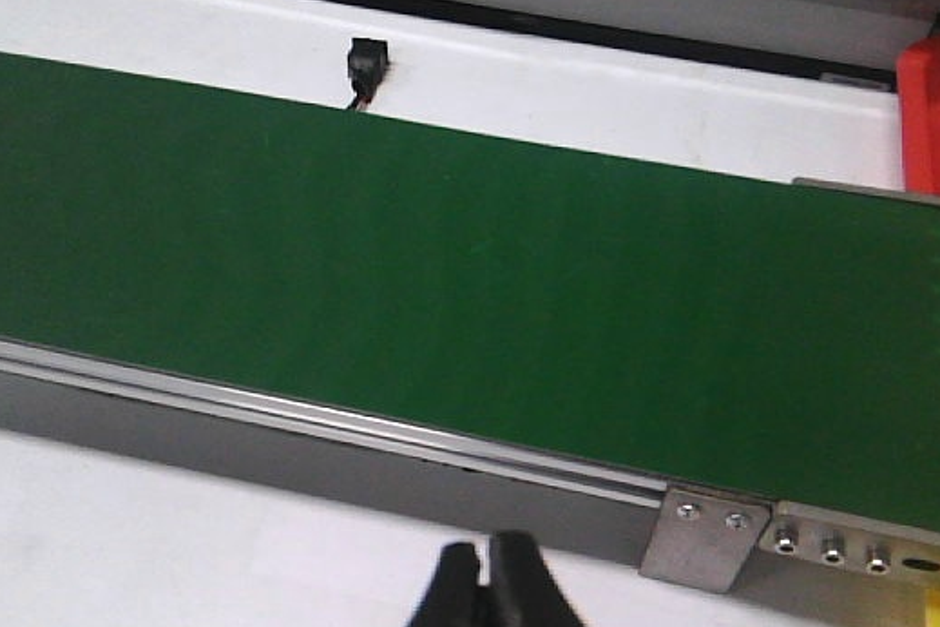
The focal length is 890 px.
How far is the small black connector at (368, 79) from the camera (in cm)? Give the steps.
True size ~ 3.8 cm
Edge pixels: (368, 38), (368, 102)
Apparent size = 102 - 38 = 64 px
Distance = focal length * true size / apparent size = 890 * 3.8 / 64 = 52.8 cm
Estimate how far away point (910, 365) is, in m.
0.317
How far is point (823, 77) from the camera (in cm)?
52.3
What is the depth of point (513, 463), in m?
0.300
